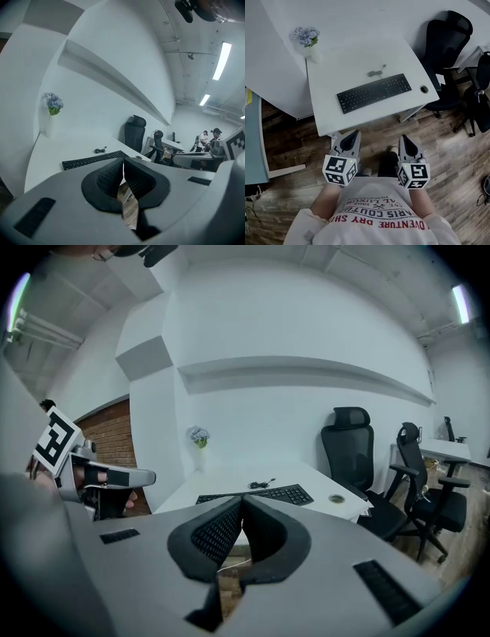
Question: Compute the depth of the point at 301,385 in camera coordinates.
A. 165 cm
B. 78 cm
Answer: B

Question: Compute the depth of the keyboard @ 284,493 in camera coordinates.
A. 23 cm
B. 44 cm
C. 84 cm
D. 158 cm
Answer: B

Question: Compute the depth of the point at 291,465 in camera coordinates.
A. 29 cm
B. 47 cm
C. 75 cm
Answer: C

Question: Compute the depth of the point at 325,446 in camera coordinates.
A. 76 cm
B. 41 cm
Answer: A

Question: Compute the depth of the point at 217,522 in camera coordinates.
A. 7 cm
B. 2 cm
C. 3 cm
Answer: A

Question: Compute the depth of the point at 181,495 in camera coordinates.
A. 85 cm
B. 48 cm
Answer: B

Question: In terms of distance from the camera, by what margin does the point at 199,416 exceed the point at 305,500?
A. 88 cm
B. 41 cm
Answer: B

